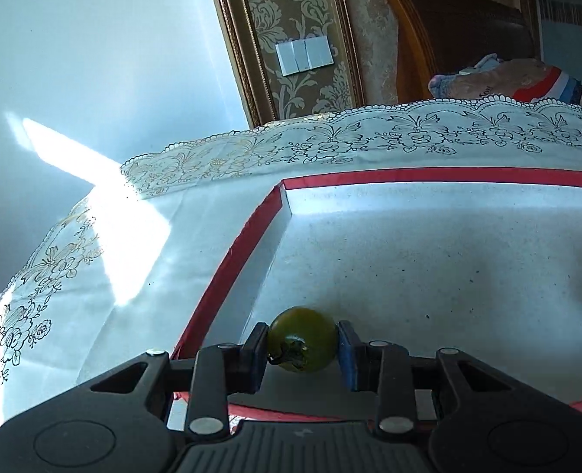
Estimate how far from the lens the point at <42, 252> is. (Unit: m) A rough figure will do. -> 0.38 m.
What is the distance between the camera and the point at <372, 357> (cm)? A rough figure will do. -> 10 cm.
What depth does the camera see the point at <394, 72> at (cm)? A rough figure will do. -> 104 cm.
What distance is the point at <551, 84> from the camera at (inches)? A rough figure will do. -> 39 in.
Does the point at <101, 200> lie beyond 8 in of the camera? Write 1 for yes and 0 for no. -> 1
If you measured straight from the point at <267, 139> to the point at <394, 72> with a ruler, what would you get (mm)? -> 826 mm.
